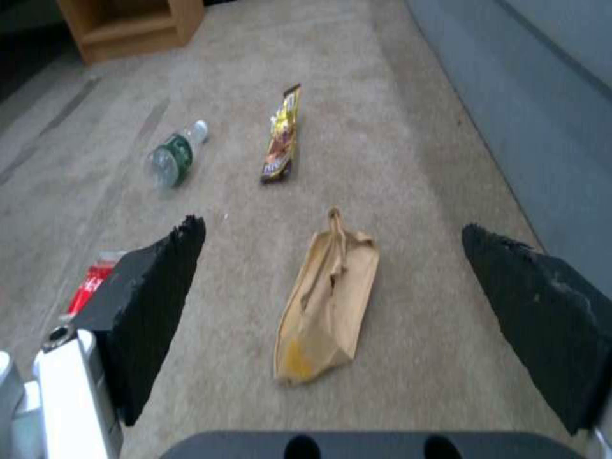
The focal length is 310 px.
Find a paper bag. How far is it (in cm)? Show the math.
Pixel: (326, 304)
Edge pixels: (292, 290), (366, 310)
Size in the image = √((366 - 292)² + (310 - 290)²) = 77 px
Real size ≈ 9.8 cm
Depth = focal length × real size / size in the image = 310 × 9.8 / 77 = 39.5 cm
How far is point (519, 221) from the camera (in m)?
0.467
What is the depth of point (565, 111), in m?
0.358
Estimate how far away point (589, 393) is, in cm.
7.0
